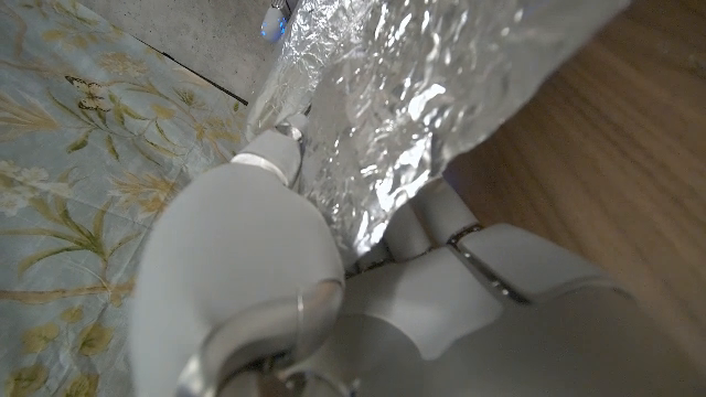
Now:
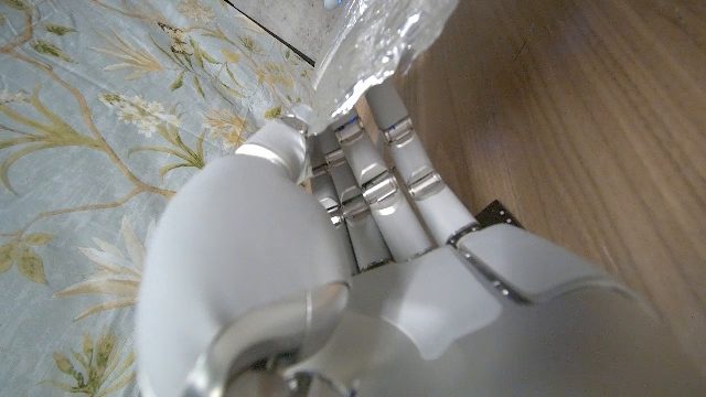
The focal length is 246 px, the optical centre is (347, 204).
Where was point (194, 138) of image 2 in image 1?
[92, 210]
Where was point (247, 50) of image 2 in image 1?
[185, 105]
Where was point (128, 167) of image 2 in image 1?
out of view
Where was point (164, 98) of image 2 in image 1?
[53, 162]
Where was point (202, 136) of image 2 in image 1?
[106, 206]
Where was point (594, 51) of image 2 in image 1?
[572, 104]
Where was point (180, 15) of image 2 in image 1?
[99, 69]
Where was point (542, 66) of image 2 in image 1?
[507, 123]
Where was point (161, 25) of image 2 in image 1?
[70, 79]
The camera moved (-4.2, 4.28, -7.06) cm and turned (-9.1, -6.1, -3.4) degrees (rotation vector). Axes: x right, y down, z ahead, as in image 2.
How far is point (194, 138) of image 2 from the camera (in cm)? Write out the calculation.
Same point in image 1: (92, 210)
Lens distortion: small
Without the rotation = (92, 210) rotated by (9.1, 6.1, 3.4) degrees = (140, 159)
Shift in x = 140 - 194 = -54 px
Pixels from centre = 140 - 347 = -207 px
Depth = (focal length * move right - pixels from centre * move ahead) / shift = (246 * (-4.2) - (-207) * (-7.06)) / (-54) = (-1033.2 - 1461.42) / (-54) = -2494.62 / (-54) = 46.2 cm
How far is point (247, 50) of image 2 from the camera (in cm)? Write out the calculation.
Same point in image 1: (185, 105)
Lens distortion: small, but non-square pixels can throw off triangulation
Estimated depth ≈ 65.2 cm
